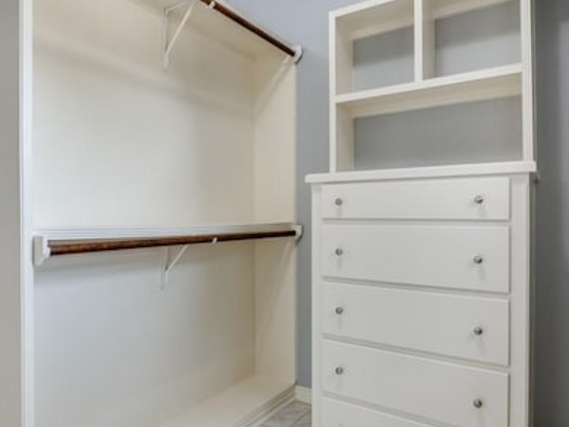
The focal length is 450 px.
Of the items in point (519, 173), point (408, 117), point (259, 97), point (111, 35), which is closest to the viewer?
point (519, 173)

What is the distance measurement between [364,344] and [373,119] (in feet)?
3.58

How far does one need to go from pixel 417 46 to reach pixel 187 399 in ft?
6.26

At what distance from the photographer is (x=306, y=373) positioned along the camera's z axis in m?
2.47

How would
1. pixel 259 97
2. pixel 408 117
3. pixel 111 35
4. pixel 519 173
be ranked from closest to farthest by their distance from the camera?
pixel 519 173
pixel 111 35
pixel 408 117
pixel 259 97

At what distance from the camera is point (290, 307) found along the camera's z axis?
2.53m

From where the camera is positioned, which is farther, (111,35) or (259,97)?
(259,97)

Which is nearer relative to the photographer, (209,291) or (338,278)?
(338,278)

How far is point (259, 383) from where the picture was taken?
2.48m

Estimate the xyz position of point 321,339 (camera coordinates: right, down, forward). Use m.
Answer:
(0.15, 0.54, 1.89)

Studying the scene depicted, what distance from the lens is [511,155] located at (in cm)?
199

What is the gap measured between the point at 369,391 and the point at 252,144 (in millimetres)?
1528

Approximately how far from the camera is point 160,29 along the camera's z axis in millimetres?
2086

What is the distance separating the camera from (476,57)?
2074 millimetres

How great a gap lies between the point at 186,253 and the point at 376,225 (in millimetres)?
930

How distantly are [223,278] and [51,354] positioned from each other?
1012mm

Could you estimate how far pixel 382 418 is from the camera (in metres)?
1.75

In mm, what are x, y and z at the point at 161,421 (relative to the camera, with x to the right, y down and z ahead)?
(-572, 967, 1976)

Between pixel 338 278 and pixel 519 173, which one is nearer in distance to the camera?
pixel 519 173

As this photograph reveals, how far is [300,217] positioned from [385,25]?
1029 mm

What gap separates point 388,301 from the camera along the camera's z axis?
5.75 feet

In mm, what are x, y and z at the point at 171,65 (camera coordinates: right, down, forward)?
(-553, -714, 2158)

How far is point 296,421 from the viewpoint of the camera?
2.20 meters
